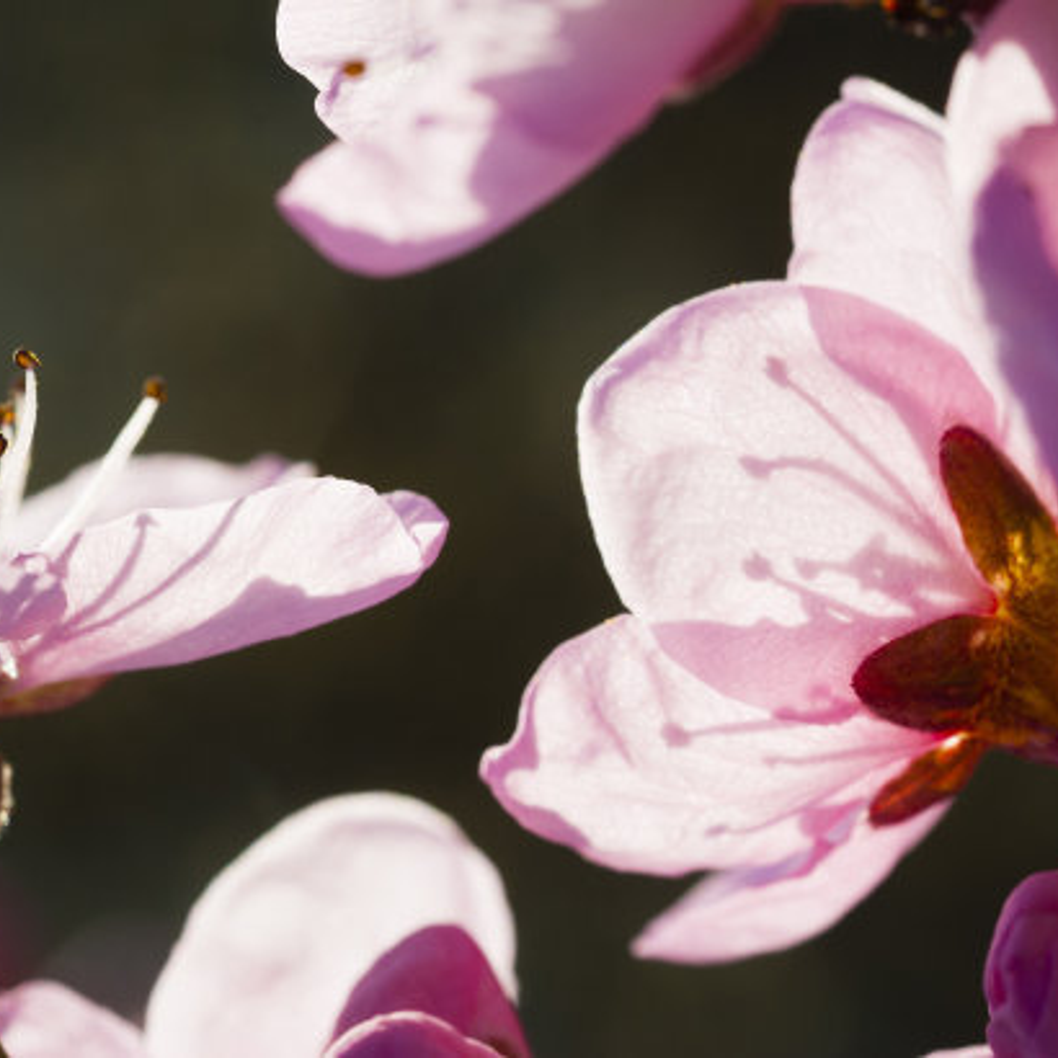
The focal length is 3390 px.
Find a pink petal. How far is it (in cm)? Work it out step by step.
Pixel: (669, 762)
Edge pixels: (489, 752), (896, 772)
Span in pixels = √((896 − 489)² + (772 − 752)²) = 407 px
Real span ≈ 1.6 cm
Distance = focal length × real span ÷ span in pixels = 3390 × 1.6 ÷ 407 = 13.3 cm
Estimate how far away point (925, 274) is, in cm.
12.3
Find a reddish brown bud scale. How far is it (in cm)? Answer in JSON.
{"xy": [927, 780], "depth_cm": 13.3}
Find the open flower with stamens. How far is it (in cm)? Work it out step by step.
Pixel: (824, 571)
Edge pixels: (723, 958), (925, 114)
Span in pixels = √((925 − 723)² + (958 − 114)²) = 868 px
Real span ≈ 3.2 cm
Distance = focal length × real span ÷ span in pixels = 3390 × 3.2 ÷ 868 = 12.5 cm
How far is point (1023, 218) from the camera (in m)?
0.103
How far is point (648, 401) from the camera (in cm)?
12.3
